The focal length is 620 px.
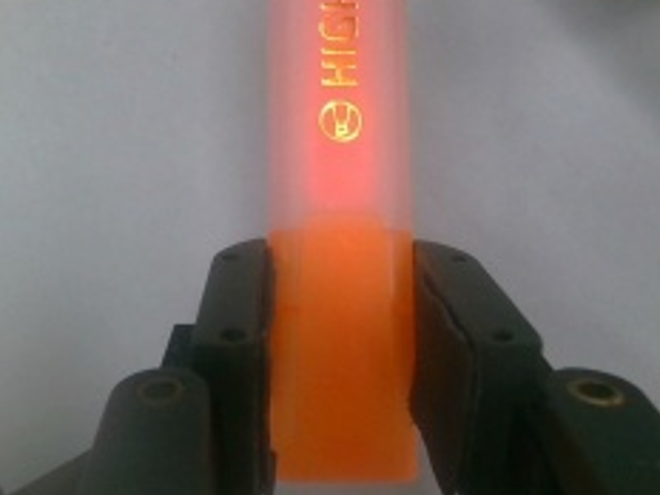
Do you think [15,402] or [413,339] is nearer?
[413,339]

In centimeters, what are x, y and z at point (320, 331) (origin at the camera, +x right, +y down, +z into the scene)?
(-0.1, 1.1, 8.2)

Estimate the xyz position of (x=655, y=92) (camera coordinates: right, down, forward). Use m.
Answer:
(0.077, -0.037, 0.152)

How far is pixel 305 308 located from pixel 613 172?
97 millimetres

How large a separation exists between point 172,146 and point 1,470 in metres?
0.083

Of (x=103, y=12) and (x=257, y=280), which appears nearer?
(x=257, y=280)

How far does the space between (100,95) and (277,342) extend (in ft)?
0.333

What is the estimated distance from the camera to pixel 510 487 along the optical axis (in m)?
0.075

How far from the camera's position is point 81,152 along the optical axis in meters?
0.149

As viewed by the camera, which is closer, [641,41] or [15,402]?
[15,402]

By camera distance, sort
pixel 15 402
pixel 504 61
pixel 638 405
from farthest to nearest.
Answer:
pixel 504 61 → pixel 15 402 → pixel 638 405

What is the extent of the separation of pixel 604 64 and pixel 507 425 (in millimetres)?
114

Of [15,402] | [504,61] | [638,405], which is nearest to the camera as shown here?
[638,405]

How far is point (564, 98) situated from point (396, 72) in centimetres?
7.9

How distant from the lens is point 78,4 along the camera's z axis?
0.162 m

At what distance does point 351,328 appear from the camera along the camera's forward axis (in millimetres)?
82

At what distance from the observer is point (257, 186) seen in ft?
0.479

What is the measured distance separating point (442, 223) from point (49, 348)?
0.307ft

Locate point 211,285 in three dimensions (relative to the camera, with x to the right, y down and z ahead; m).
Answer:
(-0.016, 0.005, 0.083)

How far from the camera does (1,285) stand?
0.457 feet

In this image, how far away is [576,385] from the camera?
0.071m

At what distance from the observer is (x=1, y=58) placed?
15.7 centimetres

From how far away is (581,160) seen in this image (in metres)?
0.147
